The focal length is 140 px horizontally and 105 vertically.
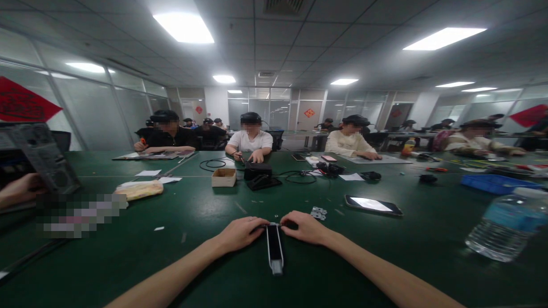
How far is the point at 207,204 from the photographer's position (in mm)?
494

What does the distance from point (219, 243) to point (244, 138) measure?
1172mm

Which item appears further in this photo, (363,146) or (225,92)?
(225,92)

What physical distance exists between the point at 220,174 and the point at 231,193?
187mm

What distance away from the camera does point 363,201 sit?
554mm

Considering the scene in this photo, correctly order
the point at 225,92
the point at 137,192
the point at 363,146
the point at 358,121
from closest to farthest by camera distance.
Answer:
the point at 137,192 < the point at 358,121 < the point at 363,146 < the point at 225,92

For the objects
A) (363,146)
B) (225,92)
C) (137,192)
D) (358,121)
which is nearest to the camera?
(137,192)

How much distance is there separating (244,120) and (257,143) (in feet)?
0.970

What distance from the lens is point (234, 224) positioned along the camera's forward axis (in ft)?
1.131

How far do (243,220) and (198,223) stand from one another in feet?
0.515

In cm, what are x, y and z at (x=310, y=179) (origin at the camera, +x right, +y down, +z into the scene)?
(19.2, 17.9, 77.8)

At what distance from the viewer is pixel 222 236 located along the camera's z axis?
309mm

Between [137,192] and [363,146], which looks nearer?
[137,192]

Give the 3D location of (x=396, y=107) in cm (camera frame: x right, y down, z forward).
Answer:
(590.0, -299.0, 740.8)

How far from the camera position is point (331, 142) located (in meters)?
1.587

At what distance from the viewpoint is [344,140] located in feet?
5.186

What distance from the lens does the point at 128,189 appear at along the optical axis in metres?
0.481

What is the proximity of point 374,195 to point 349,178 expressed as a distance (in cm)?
21.0

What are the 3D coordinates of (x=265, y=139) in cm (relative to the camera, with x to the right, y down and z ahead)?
(-8.0, -17.9, 131.9)

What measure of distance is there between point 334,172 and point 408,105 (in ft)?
31.934

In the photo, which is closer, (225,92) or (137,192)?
(137,192)

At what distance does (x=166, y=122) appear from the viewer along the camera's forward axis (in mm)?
1247

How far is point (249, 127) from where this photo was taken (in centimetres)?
123.1
